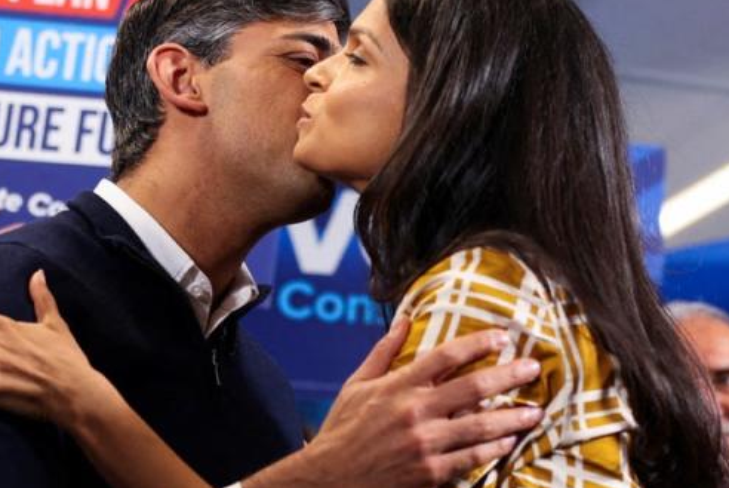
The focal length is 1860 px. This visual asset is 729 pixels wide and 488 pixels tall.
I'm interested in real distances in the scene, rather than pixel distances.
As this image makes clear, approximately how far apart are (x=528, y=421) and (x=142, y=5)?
3.39 ft

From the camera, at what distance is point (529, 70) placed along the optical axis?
1.69m

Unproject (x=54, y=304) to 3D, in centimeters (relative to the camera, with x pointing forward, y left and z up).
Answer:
(177, 30, -6)

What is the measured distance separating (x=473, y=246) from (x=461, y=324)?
0.25 feet

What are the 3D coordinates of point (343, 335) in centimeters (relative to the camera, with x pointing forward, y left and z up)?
(361, 4, -18)

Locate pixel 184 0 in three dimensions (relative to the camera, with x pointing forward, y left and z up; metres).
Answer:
(2.31, 0.22, 0.30)

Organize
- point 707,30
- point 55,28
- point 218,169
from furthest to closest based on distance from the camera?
point 707,30 > point 55,28 > point 218,169

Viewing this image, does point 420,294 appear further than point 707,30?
No

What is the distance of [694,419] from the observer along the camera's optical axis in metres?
1.62

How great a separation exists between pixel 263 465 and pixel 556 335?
51 centimetres

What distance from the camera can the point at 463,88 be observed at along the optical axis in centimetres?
166

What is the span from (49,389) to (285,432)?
455mm

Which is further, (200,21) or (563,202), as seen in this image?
(200,21)

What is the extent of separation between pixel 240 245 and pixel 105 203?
180 millimetres

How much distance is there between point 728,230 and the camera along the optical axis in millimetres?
9151

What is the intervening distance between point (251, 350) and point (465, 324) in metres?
0.65

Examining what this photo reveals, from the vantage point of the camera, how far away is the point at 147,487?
1.66 m

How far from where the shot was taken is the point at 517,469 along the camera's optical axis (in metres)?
1.53

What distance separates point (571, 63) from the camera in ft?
5.59

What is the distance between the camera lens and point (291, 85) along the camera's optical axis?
2.24m

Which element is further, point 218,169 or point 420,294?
point 218,169

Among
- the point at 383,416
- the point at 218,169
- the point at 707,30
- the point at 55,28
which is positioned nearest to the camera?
the point at 383,416

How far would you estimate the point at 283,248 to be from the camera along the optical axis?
11.9ft
